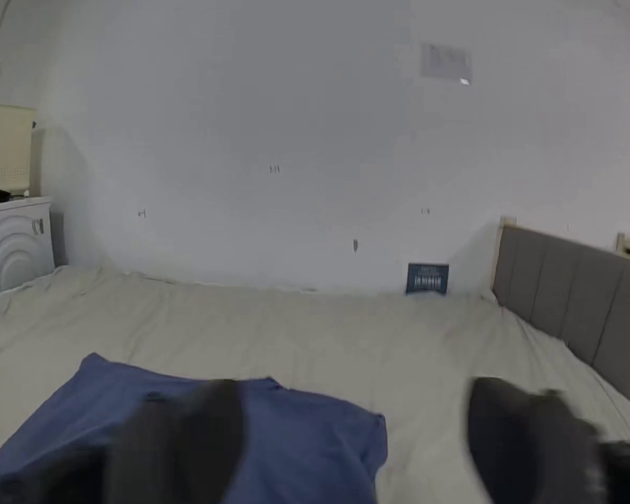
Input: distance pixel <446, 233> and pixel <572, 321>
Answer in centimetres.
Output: 65.0 centimetres
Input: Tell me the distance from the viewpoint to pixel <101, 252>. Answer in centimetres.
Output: 132.6 centimetres
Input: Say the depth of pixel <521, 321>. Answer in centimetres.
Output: 76.8 centimetres
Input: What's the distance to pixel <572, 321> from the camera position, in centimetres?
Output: 56.0 centimetres
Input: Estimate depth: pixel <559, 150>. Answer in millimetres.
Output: 1010 millimetres
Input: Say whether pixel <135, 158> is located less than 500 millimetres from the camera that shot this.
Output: no
